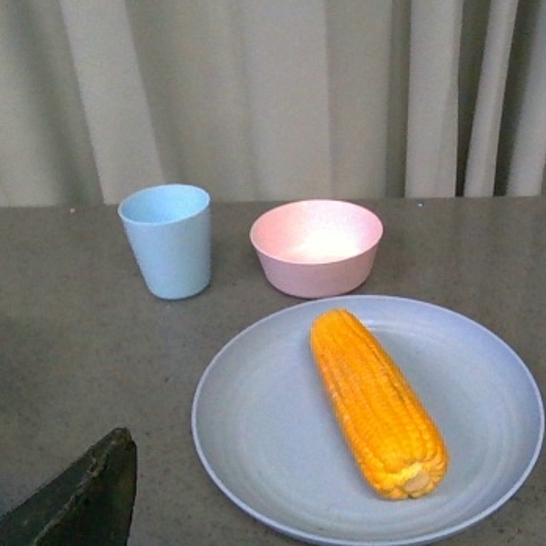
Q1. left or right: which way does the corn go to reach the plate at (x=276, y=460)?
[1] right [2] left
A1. 2

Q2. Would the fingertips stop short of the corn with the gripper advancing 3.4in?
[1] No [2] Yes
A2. 2

